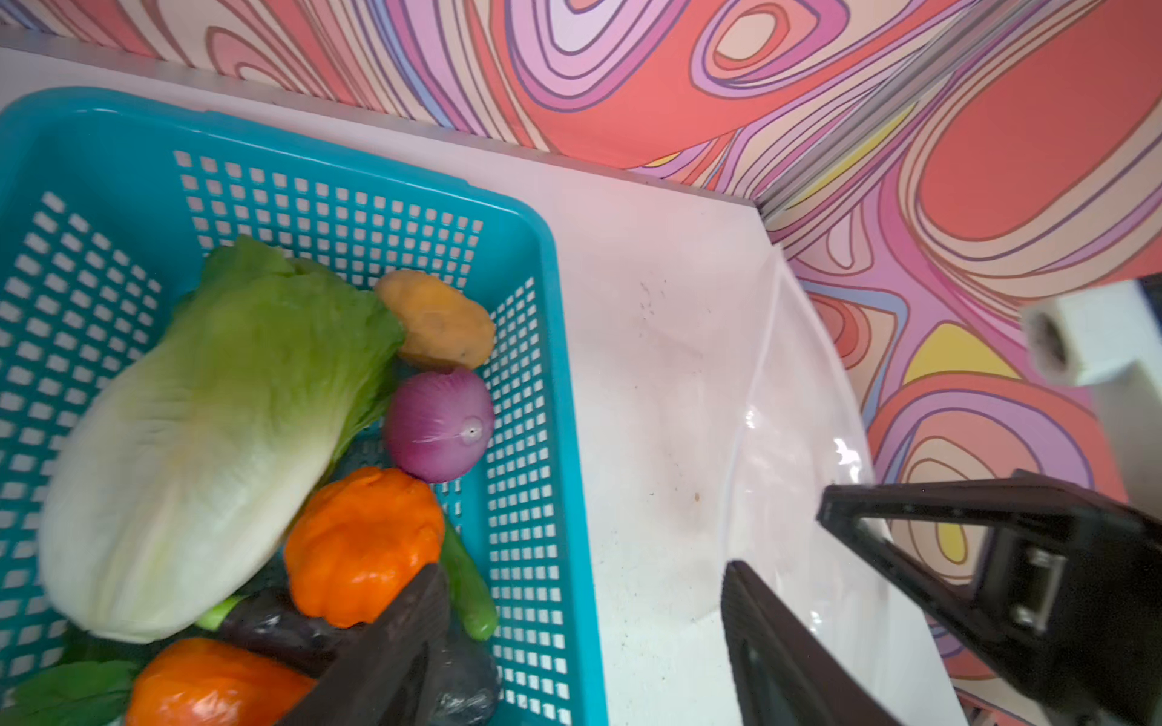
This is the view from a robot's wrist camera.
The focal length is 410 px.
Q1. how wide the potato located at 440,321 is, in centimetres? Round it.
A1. 6 cm.

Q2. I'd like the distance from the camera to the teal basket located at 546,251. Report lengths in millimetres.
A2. 293 mm.

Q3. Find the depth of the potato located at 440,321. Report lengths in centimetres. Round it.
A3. 28 cm.

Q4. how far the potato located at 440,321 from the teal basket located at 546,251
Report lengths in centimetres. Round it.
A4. 9 cm.

